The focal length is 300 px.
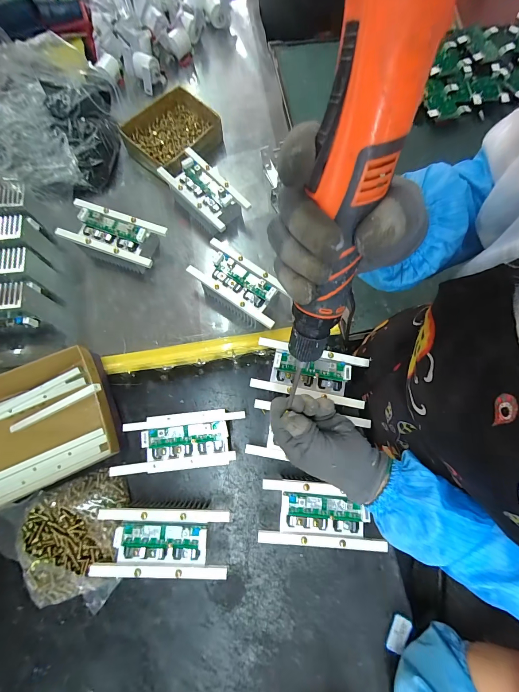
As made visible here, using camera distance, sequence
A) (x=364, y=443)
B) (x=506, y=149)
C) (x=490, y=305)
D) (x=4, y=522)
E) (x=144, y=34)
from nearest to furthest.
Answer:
(x=490, y=305) < (x=506, y=149) < (x=364, y=443) < (x=4, y=522) < (x=144, y=34)

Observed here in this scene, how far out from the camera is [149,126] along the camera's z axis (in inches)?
24.26

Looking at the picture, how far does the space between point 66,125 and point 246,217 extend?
37.5cm

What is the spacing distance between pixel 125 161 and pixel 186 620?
841mm

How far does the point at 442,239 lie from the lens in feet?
0.859

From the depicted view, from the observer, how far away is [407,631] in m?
0.435

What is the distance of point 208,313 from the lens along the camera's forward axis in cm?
55.4

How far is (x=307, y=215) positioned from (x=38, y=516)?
0.554 metres

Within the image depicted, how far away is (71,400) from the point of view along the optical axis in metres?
0.425

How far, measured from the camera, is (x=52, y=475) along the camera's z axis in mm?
458

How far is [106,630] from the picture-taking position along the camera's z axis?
1.404 ft

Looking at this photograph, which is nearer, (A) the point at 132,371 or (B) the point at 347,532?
(B) the point at 347,532

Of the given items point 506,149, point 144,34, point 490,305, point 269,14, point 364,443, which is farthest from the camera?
point 269,14

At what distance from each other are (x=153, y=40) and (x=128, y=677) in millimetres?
1172

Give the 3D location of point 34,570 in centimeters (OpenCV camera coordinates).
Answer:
(-31.9, 31.8, 41.8)

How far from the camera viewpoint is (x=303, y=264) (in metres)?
0.184

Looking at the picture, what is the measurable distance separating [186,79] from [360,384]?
2.818 ft

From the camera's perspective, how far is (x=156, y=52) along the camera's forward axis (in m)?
0.669

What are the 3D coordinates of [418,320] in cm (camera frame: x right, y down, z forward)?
(21.8, -3.5, 40.4)

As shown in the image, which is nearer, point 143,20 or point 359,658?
point 359,658

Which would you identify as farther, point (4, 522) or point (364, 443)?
point (4, 522)

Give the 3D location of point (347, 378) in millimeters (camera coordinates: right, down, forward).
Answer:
(139, 51, 465)

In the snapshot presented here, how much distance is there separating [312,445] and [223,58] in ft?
2.997
